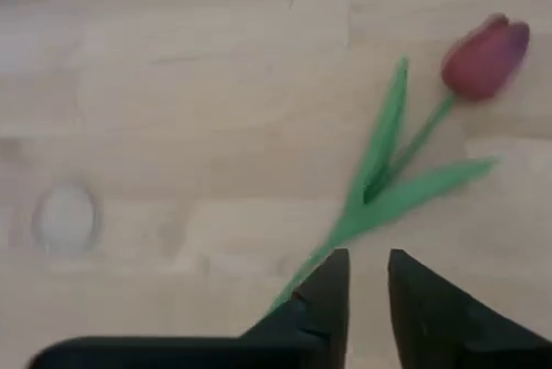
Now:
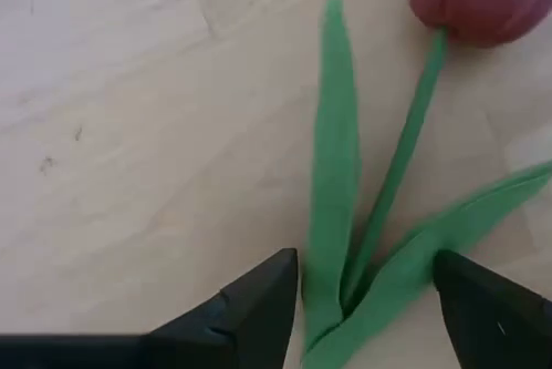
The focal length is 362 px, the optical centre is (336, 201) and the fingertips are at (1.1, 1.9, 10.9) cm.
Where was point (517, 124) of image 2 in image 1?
[480, 133]
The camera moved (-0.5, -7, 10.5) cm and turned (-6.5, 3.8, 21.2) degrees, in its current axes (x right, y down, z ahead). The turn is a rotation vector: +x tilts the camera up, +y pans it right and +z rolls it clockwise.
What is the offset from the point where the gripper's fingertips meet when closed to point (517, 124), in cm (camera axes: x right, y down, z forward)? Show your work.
Same point in image 1: (480, 133)
Lens distortion: small
Without the rotation = (480, 133) rotated by (6.5, -3.8, -21.2) degrees = (416, 48)
Shift in x = 416 − 517 = -101 px
Pixels from centre = 416 − 336 = 80 px
Depth = (focal length × move right − pixels from centre × move ahead) / shift = (362 × (-0.5) − 80 × 10.5) / (-101) = (-181 − 840) / (-101) = -1021 / (-101) = 10.1 cm
Right of the camera = (x − centre x) × depth / focal length = (517 − 336) × 10.1 / 362 = 5.0 cm
Down from the camera = (y − centre y) × depth / focal length = (124 − 201) × 10.1 / 362 = -2.1 cm
Offset = (right, down, depth) − fingertips = (5.0, -2.1, 10.1) − (1.1, 1.9, 10.9) = (3.9, -4.0, -0.8) cm
Between the fingers? no
